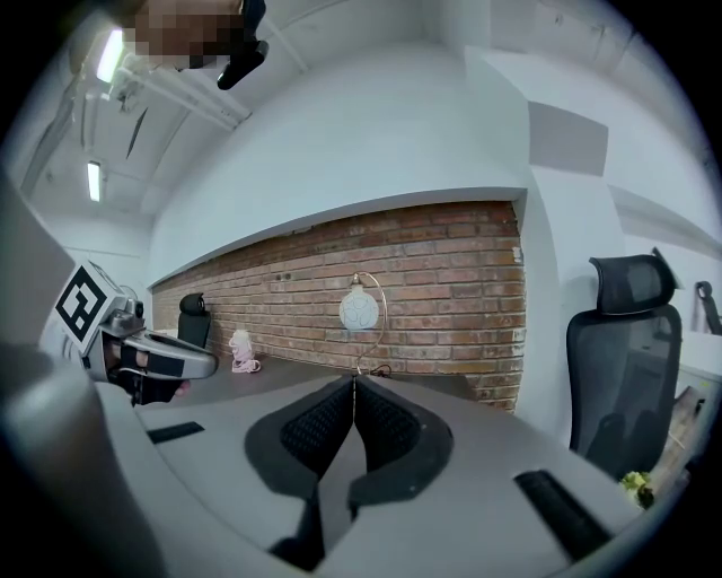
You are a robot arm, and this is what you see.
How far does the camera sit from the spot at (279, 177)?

0.725 m.

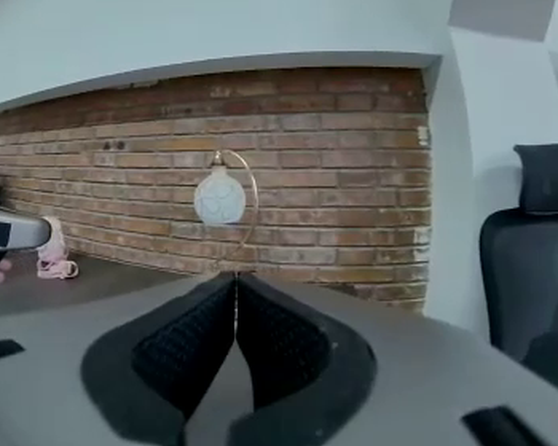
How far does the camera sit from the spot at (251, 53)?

0.527 m.

